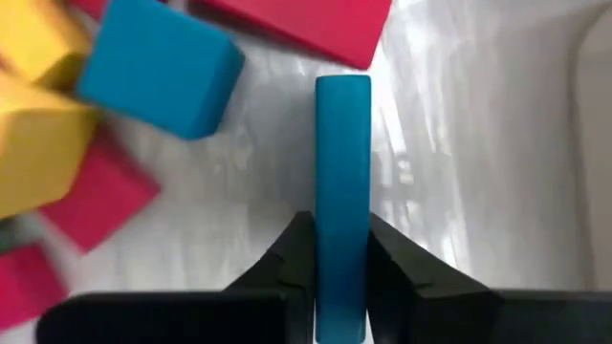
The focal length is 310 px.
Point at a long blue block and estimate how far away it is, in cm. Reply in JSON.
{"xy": [345, 90], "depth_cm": 7.8}
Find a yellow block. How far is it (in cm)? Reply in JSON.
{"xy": [48, 123], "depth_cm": 7.5}
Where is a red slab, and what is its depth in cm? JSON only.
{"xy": [113, 190], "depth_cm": 9.7}
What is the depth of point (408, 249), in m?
0.07
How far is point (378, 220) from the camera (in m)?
0.10
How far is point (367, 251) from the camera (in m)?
0.08
